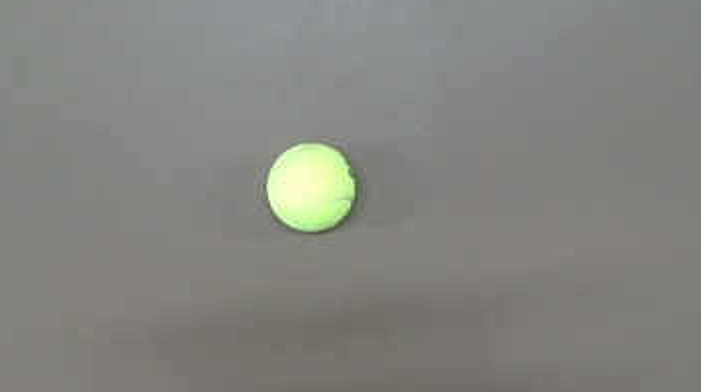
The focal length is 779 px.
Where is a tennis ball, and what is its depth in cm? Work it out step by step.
Location: (311, 187)
Endpoints: (265, 188), (355, 188)
Size in the image = 355 − 265 = 90 px
Actual size ≈ 6.7 cm
Depth = focal length × actual size ÷ size in the image = 779 × 6.7 ÷ 90 = 58.0 cm
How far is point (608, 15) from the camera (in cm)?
57.3
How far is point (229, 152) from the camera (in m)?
0.608
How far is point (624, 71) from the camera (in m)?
0.582
